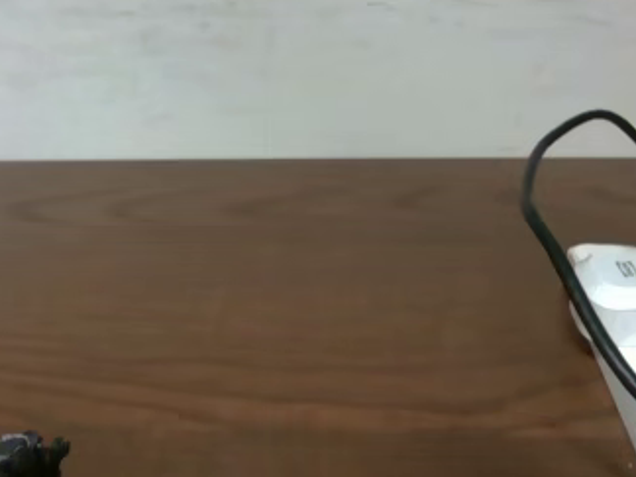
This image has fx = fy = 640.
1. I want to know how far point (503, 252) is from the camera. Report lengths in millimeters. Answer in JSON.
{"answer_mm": 463}
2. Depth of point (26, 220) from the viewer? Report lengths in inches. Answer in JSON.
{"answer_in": 21.9}
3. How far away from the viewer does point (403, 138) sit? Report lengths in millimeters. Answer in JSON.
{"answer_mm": 614}
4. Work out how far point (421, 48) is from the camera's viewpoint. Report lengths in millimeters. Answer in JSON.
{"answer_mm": 570}
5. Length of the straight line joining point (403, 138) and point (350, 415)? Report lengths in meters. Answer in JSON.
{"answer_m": 0.344}
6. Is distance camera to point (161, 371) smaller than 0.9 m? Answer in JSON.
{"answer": true}
